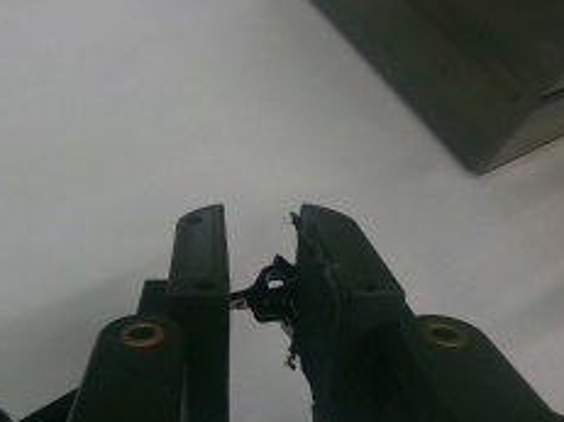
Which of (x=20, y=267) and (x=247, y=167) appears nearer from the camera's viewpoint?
(x=20, y=267)

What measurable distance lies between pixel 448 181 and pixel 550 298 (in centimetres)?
5.1

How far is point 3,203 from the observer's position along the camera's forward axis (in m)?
0.165

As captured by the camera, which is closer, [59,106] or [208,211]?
[208,211]

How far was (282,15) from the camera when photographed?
240 mm

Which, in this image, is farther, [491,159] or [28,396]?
[491,159]

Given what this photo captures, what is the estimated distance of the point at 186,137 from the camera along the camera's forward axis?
0.193 meters

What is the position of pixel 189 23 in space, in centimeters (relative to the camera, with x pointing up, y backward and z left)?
(8.1, -22.8, 4.0)

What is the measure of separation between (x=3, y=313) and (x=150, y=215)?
0.178 feet

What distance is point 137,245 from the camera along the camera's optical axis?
0.543 ft

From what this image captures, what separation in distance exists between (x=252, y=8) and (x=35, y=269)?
0.151m

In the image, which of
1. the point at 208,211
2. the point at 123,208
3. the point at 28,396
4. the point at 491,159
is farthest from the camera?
the point at 491,159

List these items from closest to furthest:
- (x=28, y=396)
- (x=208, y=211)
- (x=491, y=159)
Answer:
(x=208, y=211), (x=28, y=396), (x=491, y=159)

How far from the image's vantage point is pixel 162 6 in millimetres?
231

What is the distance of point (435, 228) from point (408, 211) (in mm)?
11

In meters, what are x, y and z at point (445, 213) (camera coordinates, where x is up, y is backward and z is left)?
(-0.001, -0.194, -0.056)

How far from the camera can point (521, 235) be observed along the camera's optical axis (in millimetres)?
194

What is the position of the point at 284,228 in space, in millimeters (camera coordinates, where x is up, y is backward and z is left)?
(-6, -179, 0)

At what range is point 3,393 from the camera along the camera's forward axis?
133mm

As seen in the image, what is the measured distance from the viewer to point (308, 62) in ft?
0.741

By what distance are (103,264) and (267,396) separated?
0.064 m

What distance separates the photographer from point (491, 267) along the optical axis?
0.606 ft

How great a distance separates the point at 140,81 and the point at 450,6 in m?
0.113
